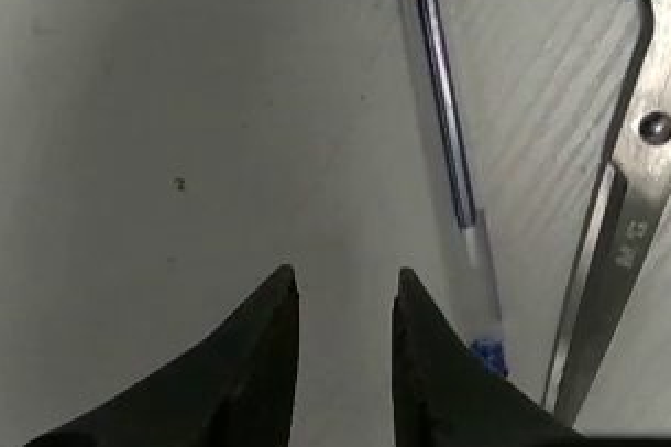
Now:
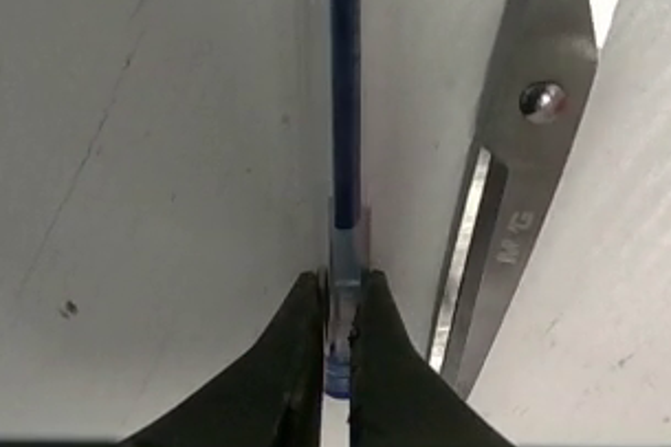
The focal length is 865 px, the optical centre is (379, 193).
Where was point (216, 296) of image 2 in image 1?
[406, 294]
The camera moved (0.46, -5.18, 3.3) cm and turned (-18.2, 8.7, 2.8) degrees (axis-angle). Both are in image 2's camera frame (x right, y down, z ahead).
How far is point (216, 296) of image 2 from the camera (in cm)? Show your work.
Same point in image 1: (406, 294)
Lens distortion: small
With the camera's turn undone = (406, 294) rotated by (18.2, -8.7, -2.8) degrees = (271, 18)
Disparity in y = 18 − 296 = -278 px
Pixels from centre = 18 − 193 = -175 px
Depth = (focal length × move down − pixels from centre × move ahead) ÷ disparity = (865 × (-5.18) − (-175) × 3.3) ÷ (-278) = (-4480.7 − (-577.5)) ÷ (-278) = -3903.2 ÷ (-278) = 14.0 cm
